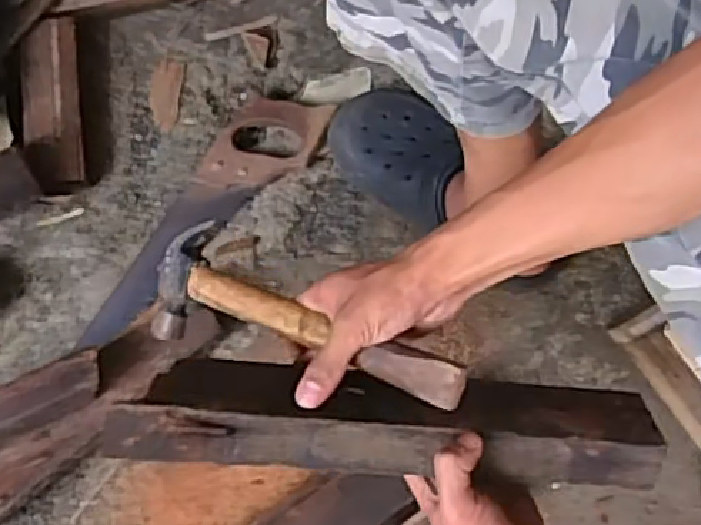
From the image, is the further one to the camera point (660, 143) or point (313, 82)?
point (313, 82)

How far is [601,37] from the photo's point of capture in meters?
0.459

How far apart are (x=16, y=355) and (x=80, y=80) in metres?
0.286

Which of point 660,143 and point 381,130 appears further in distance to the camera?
point 381,130

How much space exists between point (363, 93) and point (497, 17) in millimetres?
427

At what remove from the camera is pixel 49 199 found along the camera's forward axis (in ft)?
2.906

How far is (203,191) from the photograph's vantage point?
865mm

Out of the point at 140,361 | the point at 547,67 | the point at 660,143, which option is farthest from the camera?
the point at 140,361

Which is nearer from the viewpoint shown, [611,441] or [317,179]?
[611,441]

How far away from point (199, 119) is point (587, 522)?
0.583 m

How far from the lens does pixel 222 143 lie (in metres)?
0.875

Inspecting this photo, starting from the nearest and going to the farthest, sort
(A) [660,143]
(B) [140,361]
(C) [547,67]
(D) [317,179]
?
(A) [660,143] → (C) [547,67] → (B) [140,361] → (D) [317,179]

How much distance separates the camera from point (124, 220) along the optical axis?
0.887 metres

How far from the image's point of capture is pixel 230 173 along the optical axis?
2.837 feet

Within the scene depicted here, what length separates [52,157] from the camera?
867 mm

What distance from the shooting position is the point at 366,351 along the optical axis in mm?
539

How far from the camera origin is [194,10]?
3.004ft

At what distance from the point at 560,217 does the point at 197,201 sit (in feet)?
1.583

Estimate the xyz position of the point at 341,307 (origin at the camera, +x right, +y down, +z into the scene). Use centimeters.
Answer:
(-0.5, 2.9, 53.3)

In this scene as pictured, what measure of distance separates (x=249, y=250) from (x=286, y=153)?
4.37 inches

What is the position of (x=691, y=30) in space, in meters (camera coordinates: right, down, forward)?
(0.191, -0.130, 0.446)

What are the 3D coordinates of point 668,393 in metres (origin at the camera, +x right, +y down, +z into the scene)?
(0.321, 0.132, 0.814)

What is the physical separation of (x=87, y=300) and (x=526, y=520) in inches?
20.00
